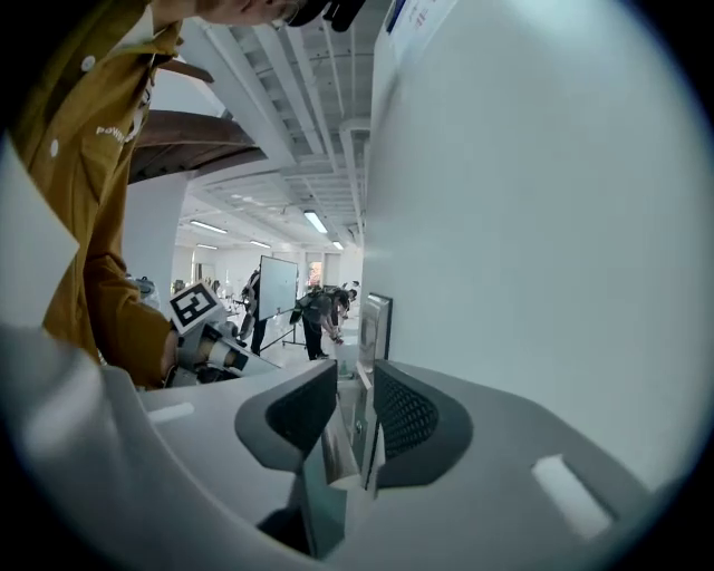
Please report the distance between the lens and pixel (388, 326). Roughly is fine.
170 millimetres
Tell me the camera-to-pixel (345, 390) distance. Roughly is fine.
192 millimetres
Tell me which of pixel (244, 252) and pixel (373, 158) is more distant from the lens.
pixel (244, 252)
